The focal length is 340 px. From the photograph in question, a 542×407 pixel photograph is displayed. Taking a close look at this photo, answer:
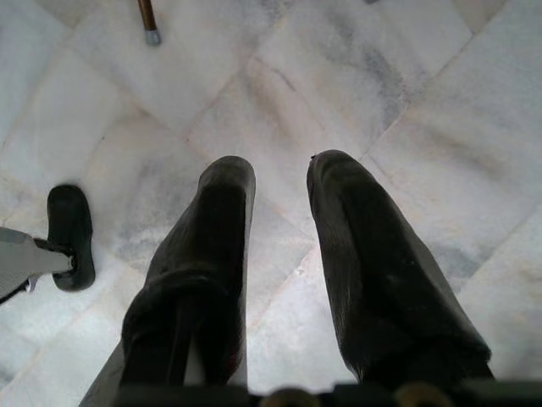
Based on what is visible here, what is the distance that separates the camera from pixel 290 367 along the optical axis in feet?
2.182

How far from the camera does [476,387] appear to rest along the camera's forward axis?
0.061 m

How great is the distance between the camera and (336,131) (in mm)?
652

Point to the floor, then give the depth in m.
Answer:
[406,101], 0.663 m

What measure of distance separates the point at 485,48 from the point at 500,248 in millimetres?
400

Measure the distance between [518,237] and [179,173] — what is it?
0.688m

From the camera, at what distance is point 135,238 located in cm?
63.9

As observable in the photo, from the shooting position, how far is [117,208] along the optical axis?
0.635 m

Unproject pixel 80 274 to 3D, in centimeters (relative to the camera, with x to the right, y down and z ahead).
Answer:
(-34.1, 13.6, 60.7)

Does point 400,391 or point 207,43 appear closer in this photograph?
point 400,391

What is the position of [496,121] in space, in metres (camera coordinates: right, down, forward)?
(0.454, -0.153, 0.675)

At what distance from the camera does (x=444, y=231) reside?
2.219 feet

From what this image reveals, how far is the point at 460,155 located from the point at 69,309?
81.7cm

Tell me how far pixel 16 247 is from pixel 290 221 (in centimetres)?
42.4

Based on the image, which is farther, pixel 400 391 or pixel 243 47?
pixel 243 47

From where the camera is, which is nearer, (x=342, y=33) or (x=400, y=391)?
(x=400, y=391)

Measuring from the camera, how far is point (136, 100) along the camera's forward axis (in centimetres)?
62.8

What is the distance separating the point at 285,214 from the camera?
0.651m
